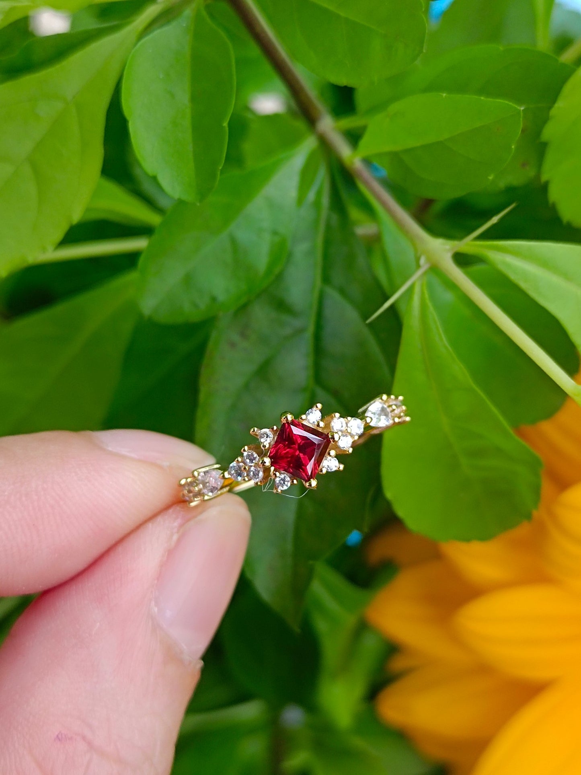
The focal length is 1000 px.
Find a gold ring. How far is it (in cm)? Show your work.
Position in the image: (294, 451)
Endpoints: (183, 494), (404, 408)
Span in pixels = √((404 - 183)² + (494 - 408)²) = 237 px
Physical span ≈ 2.0 cm
Distance from the camera = focal length × physical span / span in pixels = 1000 × 2.0 / 237 = 8.4 cm
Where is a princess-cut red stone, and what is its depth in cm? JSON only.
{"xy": [298, 450], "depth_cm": 8.4}
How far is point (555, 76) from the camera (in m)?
0.077
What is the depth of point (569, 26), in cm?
10.3
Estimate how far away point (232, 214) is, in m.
0.082
